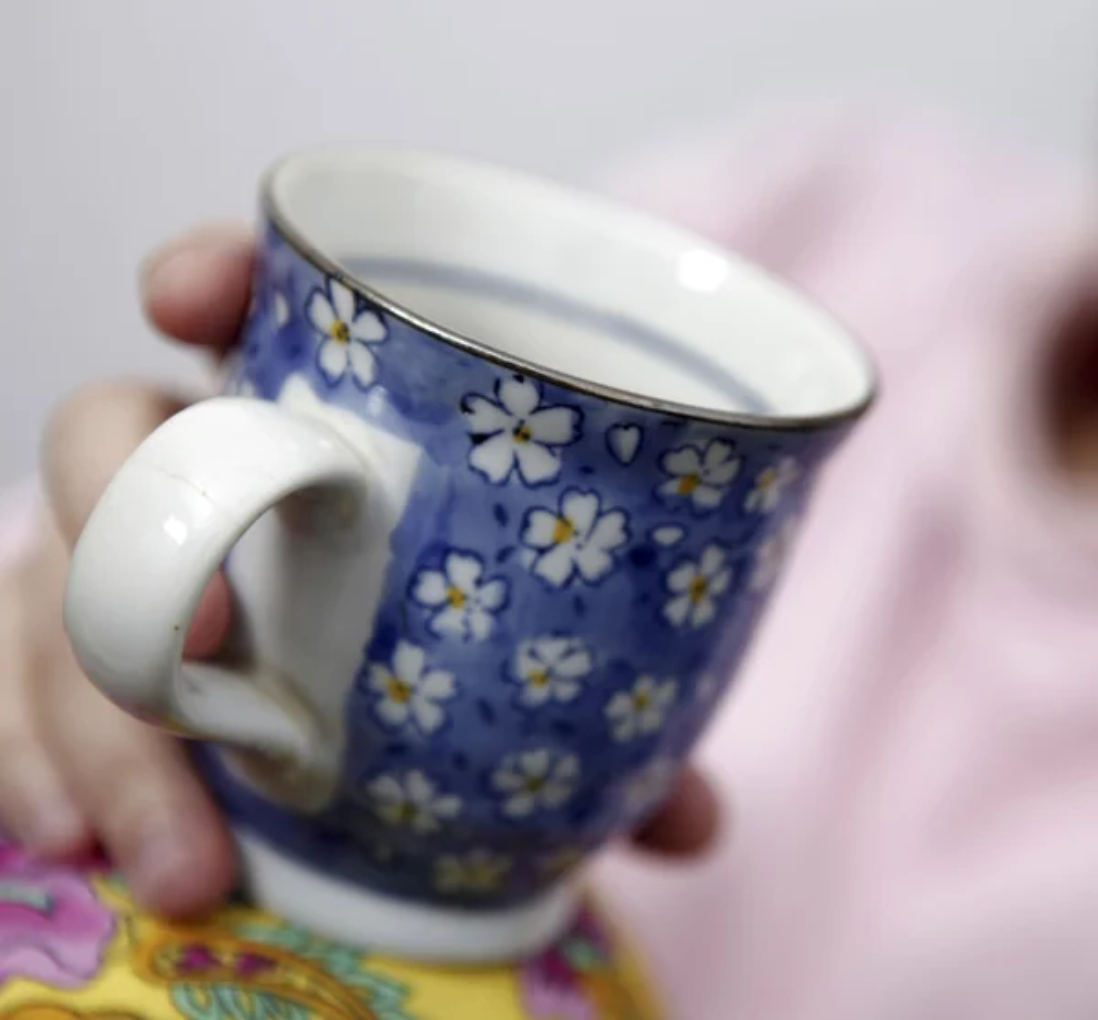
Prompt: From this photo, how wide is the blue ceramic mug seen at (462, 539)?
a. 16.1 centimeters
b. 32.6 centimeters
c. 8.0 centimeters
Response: c. 8.0 centimeters

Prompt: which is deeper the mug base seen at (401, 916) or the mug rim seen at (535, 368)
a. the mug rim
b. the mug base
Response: b. the mug base

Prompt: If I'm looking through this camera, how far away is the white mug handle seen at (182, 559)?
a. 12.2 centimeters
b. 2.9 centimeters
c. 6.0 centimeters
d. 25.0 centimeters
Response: d. 25.0 centimeters

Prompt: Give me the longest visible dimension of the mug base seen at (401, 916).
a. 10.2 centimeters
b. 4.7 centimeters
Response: b. 4.7 centimeters

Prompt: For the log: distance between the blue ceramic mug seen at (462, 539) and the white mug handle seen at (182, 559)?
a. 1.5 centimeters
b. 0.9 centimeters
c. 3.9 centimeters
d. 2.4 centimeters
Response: c. 3.9 centimeters

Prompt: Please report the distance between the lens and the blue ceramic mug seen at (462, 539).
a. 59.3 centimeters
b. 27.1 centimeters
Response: b. 27.1 centimeters

